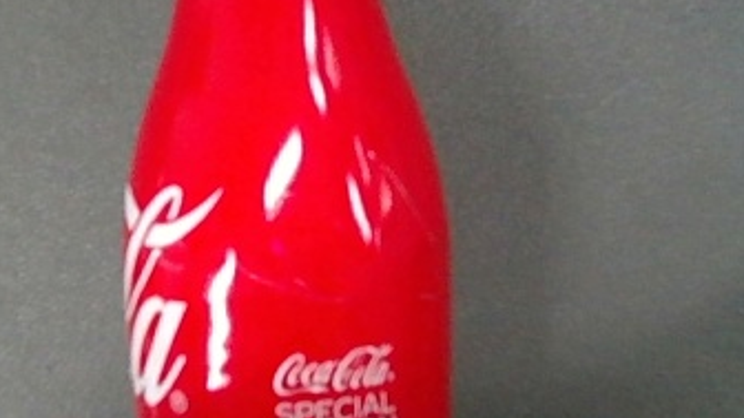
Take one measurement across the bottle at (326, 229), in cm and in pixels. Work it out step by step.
Physical size ≈ 4.6 cm
Endpoints: (128, 233), (447, 227)
Apparent size = √((447 - 128)² + (233 - 227)²) = 319 px
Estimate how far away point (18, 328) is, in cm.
17.6
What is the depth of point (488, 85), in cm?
16.0
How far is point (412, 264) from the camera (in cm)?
11.9
